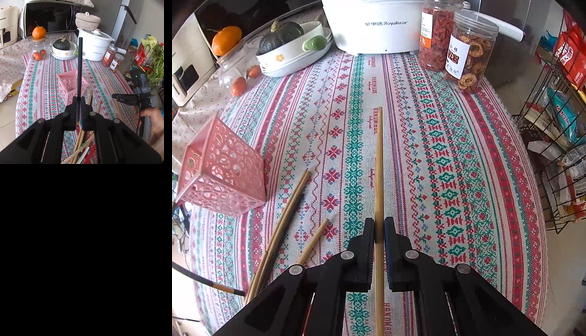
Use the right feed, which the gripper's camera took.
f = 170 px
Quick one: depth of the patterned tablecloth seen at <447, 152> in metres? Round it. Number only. 0.17
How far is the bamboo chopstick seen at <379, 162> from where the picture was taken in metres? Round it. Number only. 0.15
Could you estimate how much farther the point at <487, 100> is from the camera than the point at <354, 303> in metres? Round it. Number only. 0.09
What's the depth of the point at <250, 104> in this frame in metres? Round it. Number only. 0.25
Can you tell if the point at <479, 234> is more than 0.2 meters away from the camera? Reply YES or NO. NO
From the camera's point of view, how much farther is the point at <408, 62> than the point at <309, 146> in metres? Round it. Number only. 0.06
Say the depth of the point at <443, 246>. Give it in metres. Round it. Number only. 0.13
